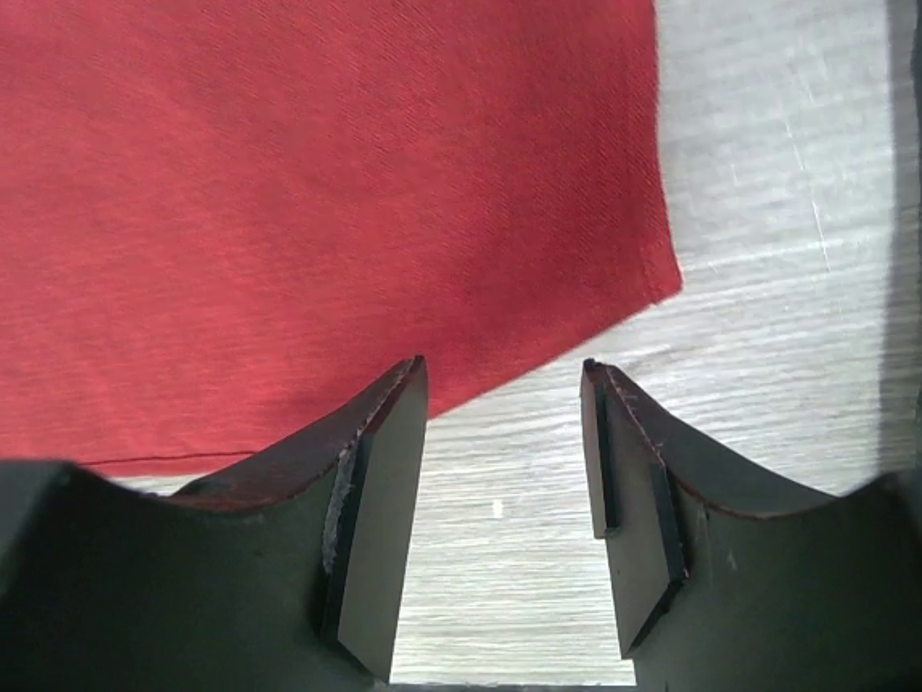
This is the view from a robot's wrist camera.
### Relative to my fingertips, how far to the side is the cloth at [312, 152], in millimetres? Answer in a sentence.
The left/right displacement of the cloth at [312, 152] relative to the tool tip is 64 mm left.

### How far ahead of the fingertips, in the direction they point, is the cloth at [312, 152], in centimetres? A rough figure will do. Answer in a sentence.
For the fingertips to be even with the cloth at [312, 152], the arm must advance 9 cm.

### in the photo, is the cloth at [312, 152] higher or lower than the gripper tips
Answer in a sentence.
The cloth at [312, 152] is higher in the photo.

